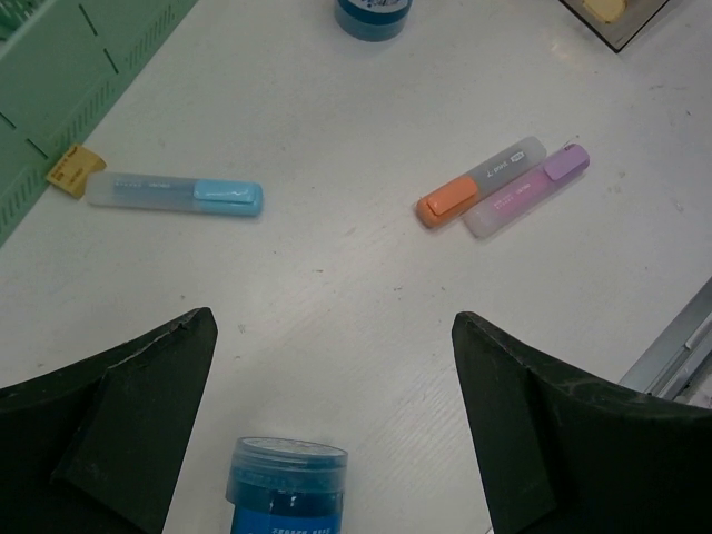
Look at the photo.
The distance from the camera to the point at column 486, row 307 is 32 centimeters.
The blue highlighter seen at column 178, row 193 lies at roughly 30 centimeters from the camera.
The depth at the orange highlighter seen at column 478, row 184 is 33 centimeters.
Checking the small blue tub seen at column 286, row 484 against the point at column 26, row 513, the farther from the camera turns out to be the small blue tub seen at column 286, row 484.
The extra depth of the point at column 642, row 353 over the point at column 623, row 514 is 26 centimeters.
Looking through the camera, the point at column 450, row 371 is about 30 centimeters away.
